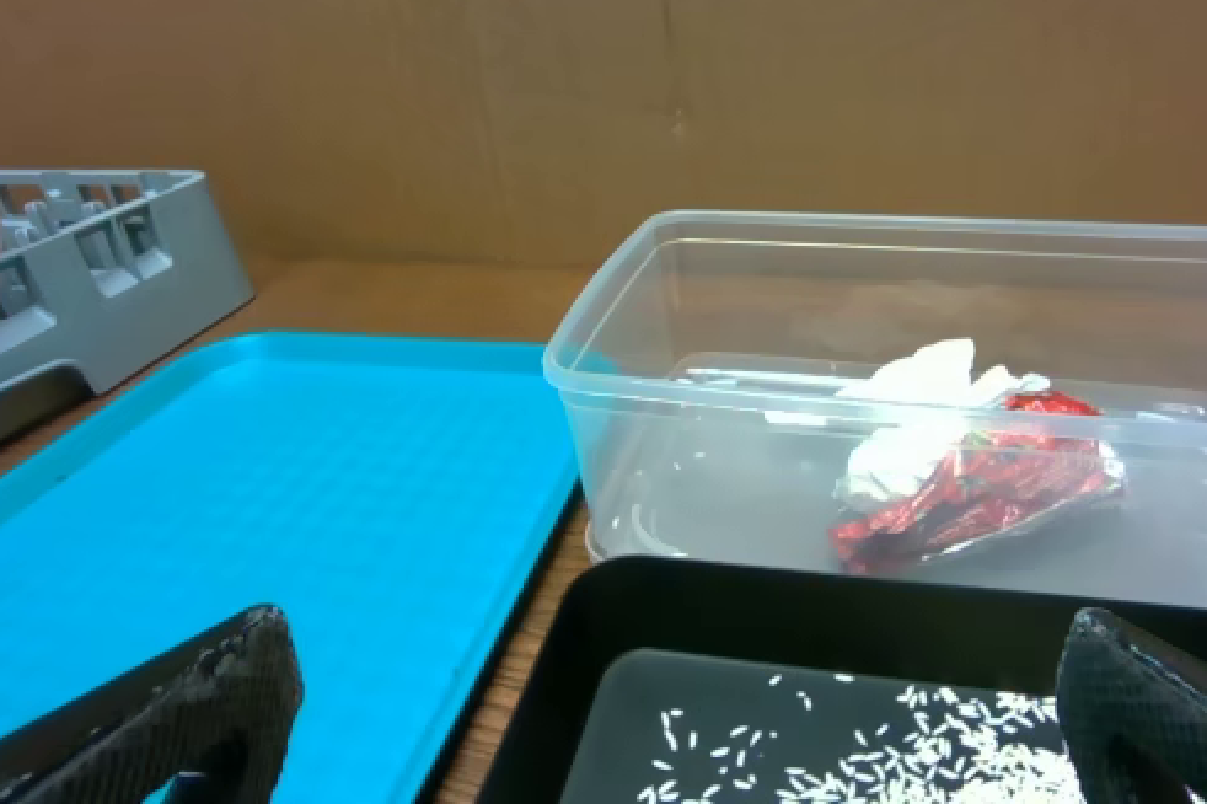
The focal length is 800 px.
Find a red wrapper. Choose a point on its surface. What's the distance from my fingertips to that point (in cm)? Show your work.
Where the fingertips would meet: pixel (672, 651), depth: about 9.5 cm
Red wrapper: pixel (1016, 473), depth: about 27.0 cm
Ahead = object depth - fingertip depth = 27.0 - 9.5 = 17.5 cm
Right of the fingertips: about 11.6 cm
Down from the fingertips: about 0.4 cm
Distance = sqrt(ahead^2 + right^2 + down^2) = sqrt(17.5^2 + 11.6^2 + 0.4^2) = 21.0 cm
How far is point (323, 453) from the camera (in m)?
0.44
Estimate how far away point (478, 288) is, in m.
0.64
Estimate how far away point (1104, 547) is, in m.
0.28
